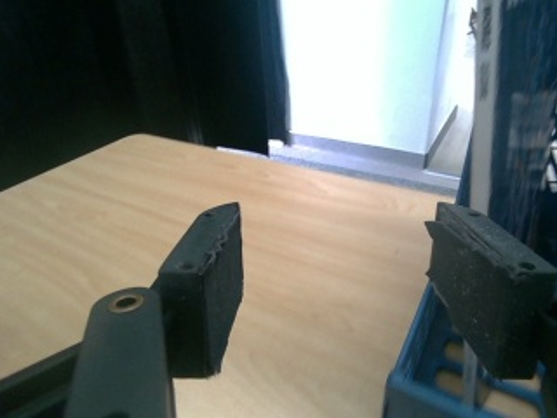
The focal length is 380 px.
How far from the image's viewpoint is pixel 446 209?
0.09m

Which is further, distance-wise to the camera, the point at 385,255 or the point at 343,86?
the point at 343,86

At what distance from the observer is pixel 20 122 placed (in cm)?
114.3

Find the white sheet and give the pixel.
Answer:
(503, 86)

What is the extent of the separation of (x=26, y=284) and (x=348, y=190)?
32.9cm

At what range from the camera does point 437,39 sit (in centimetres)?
142.6

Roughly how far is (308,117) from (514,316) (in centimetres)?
199.2

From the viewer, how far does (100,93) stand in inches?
52.73

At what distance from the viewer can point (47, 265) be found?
1.211ft

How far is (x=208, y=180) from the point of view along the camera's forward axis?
488mm

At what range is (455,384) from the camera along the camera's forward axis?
0.735 ft

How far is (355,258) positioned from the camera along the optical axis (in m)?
0.34

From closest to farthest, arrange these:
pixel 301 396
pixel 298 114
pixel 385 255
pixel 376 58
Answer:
pixel 301 396, pixel 385 255, pixel 376 58, pixel 298 114

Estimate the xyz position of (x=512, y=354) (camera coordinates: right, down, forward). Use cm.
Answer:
(4.5, 2.8, 6.9)

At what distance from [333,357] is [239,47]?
4.420 feet

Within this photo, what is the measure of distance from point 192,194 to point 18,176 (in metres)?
0.98

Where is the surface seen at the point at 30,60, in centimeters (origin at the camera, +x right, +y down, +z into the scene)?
(-70.7, -42.7, 113.0)

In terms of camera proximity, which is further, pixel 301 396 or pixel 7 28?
pixel 7 28
